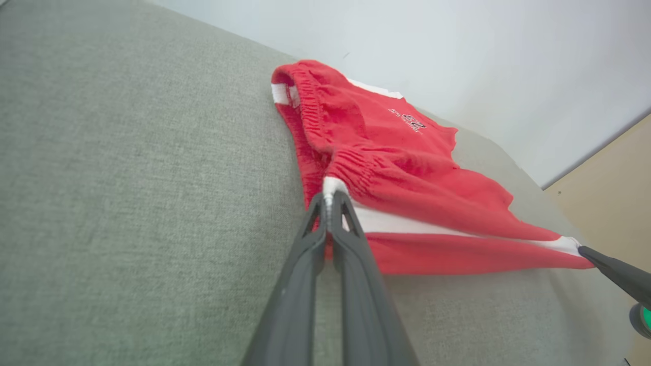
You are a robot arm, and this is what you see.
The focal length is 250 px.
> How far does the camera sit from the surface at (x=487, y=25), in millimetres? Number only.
558
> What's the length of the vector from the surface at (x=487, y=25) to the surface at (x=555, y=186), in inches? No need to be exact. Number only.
38
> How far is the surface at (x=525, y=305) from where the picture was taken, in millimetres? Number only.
228
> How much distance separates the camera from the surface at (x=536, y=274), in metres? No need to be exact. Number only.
0.27
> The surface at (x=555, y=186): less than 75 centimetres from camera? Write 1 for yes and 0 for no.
0
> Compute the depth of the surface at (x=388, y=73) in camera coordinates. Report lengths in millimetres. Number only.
603
